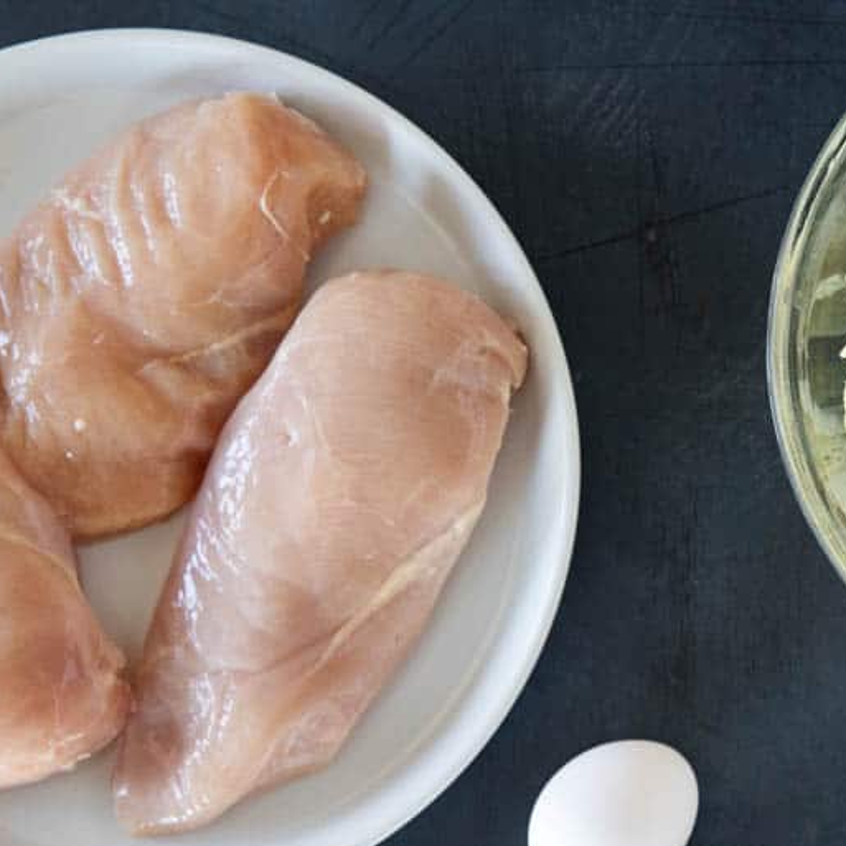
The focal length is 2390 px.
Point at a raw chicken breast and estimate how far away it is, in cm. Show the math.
Position in the image: (317, 541)
Edge pixels: (162, 830), (451, 287)
Apparent size = sqrt((451 - 162)^2 + (830 - 287)^2) = 615 px
True size ≈ 18.0 cm
Depth = focal length * true size / apparent size = 2390 * 18.0 / 615 = 70.0 cm
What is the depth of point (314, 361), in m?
0.694
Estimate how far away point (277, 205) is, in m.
0.693
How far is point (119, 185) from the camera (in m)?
0.698
